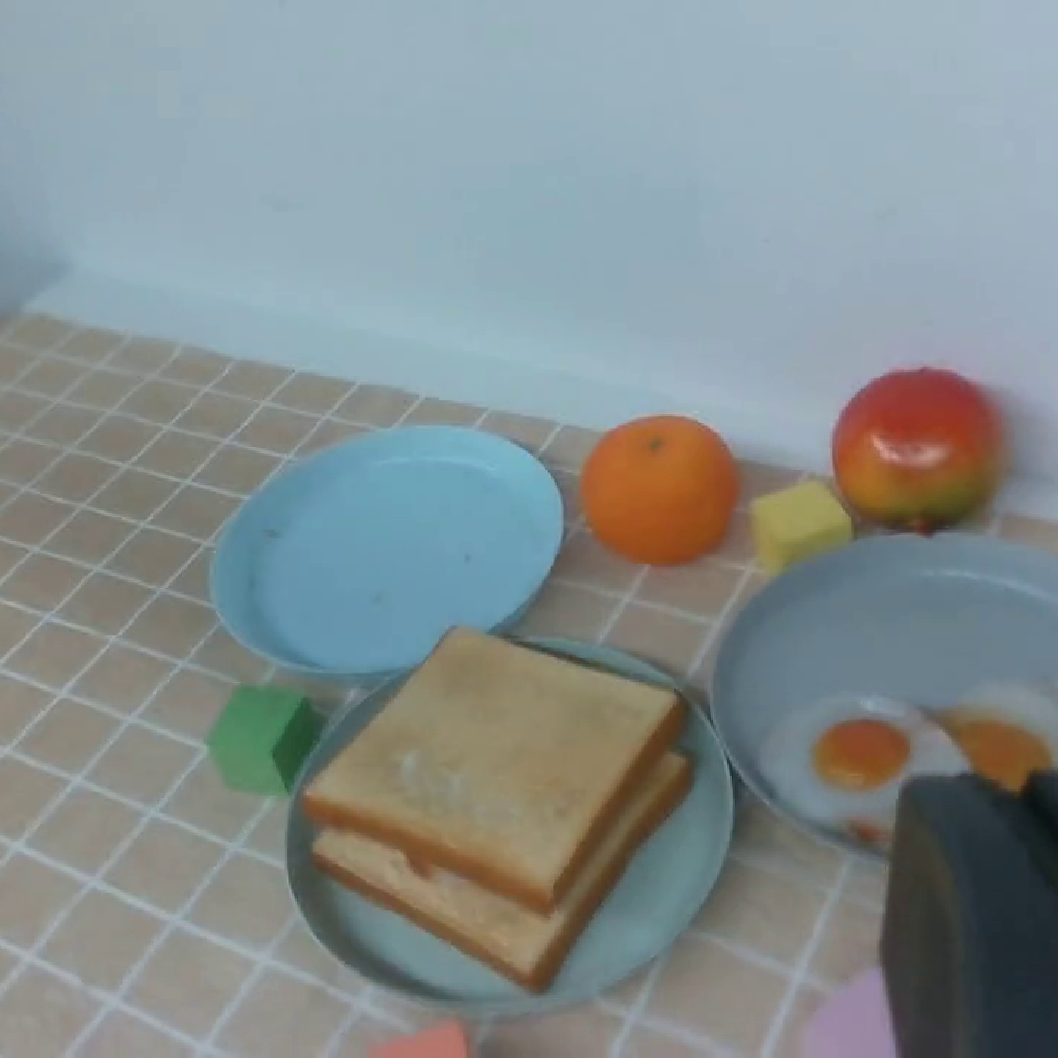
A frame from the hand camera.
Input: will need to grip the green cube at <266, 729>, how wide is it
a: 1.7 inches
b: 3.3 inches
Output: a: 1.7 inches
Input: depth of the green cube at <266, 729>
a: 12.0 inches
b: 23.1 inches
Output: b: 23.1 inches
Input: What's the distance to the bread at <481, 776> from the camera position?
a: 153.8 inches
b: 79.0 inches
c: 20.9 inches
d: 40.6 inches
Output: c: 20.9 inches
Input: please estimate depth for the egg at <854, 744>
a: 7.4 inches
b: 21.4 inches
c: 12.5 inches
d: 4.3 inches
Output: b: 21.4 inches
